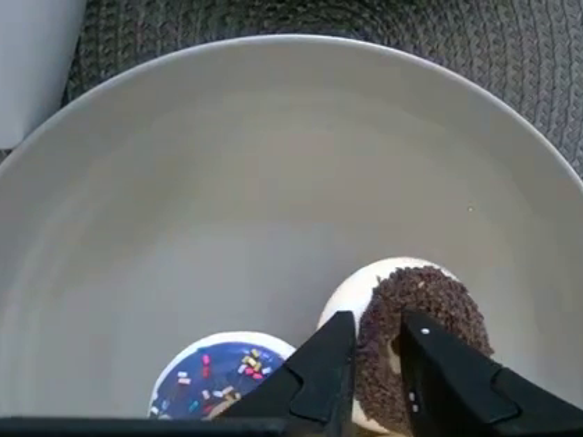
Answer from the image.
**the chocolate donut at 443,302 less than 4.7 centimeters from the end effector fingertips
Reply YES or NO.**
YES

